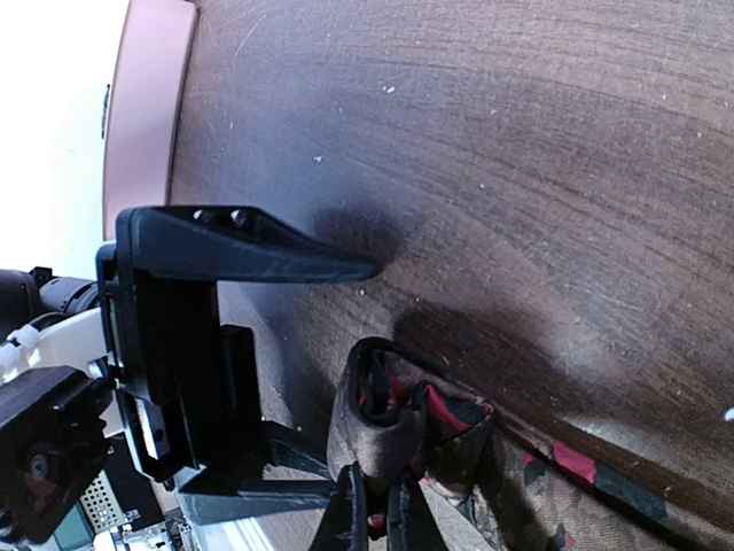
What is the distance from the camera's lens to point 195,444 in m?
0.142

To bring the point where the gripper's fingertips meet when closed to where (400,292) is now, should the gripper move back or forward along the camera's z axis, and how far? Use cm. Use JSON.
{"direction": "forward", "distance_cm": 3.1}

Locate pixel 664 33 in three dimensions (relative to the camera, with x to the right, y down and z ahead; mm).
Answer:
(61, -50, 54)

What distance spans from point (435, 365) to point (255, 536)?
28.9cm

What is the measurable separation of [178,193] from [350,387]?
35.8 cm

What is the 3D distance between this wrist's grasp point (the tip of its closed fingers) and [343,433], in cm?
1.6

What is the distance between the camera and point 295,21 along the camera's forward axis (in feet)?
0.553

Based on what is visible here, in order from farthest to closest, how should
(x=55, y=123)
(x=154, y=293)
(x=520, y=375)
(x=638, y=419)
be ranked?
(x=55, y=123) → (x=154, y=293) → (x=520, y=375) → (x=638, y=419)

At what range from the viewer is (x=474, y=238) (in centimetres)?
10.0

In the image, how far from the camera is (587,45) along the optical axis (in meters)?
0.069

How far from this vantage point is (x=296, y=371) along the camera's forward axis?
0.600 feet

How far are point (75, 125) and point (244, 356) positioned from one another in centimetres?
57.4

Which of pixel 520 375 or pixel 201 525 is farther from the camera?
pixel 201 525

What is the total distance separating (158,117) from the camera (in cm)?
36.6

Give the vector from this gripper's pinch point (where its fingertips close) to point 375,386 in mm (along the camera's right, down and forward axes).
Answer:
(-1, -22, 18)

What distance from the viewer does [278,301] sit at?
0.633 ft

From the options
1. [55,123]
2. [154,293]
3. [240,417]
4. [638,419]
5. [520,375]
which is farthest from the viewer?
[55,123]

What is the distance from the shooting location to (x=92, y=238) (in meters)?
0.552

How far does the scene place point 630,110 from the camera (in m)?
0.065

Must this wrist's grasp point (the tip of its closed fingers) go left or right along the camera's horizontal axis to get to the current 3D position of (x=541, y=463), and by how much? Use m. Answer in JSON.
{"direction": "right", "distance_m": 0.040}

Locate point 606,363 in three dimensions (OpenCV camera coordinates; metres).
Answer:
(0.051, 0.020, 0.073)

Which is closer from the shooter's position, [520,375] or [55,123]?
[520,375]

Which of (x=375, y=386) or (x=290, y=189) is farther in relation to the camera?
(x=290, y=189)

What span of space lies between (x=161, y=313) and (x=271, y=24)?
174mm

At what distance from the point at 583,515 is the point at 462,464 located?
36mm

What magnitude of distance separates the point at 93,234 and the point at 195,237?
2.035ft

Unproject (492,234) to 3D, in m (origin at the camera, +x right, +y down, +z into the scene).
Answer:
(0.030, -0.010, 0.096)
